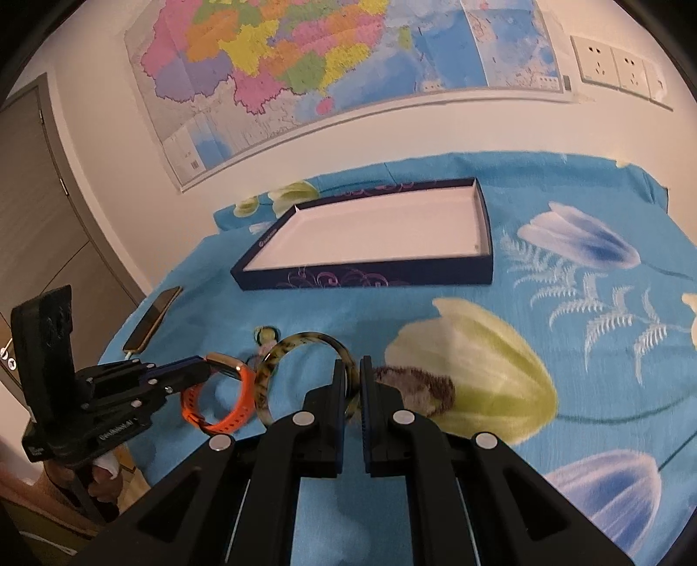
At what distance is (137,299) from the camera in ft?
3.526

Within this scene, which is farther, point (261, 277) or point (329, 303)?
point (261, 277)

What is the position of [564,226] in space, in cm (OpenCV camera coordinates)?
(24.5, -8.6, 22.3)

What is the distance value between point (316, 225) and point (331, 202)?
4.6 centimetres

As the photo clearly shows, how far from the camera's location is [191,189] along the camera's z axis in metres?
0.600

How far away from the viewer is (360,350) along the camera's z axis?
0.203m

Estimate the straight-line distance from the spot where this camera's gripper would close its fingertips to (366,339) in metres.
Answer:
0.081

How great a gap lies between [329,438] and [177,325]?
0.351 meters

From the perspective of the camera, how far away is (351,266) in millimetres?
243

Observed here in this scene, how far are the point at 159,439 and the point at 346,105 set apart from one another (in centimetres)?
53.6

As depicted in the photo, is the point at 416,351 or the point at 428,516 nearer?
the point at 428,516

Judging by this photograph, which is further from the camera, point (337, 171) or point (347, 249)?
point (337, 171)

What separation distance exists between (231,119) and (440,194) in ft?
1.504

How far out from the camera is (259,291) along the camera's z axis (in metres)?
0.315

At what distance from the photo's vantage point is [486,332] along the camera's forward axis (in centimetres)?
17.4

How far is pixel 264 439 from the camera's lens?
0.213 feet

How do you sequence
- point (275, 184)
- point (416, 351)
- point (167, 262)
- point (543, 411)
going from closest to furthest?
point (543, 411) < point (416, 351) < point (275, 184) < point (167, 262)

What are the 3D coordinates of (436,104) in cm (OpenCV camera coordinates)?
(13.7, -31.3, 32.4)

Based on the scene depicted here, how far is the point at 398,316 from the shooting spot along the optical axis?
0.216m

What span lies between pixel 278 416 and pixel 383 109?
1.490 feet

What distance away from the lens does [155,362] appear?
282mm

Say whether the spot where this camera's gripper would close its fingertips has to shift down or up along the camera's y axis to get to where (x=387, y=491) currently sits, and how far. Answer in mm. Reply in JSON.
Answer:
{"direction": "down", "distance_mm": 68}

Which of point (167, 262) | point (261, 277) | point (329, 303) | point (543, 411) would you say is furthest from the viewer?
point (167, 262)

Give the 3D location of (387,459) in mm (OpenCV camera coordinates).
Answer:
(10, 43, 63)

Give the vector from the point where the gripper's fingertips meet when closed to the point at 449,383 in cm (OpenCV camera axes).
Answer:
(6.3, 1.6, 2.8)

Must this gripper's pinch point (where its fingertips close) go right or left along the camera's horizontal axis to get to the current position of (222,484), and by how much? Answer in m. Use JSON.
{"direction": "left", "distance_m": 0.032}

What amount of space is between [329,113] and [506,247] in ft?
1.217
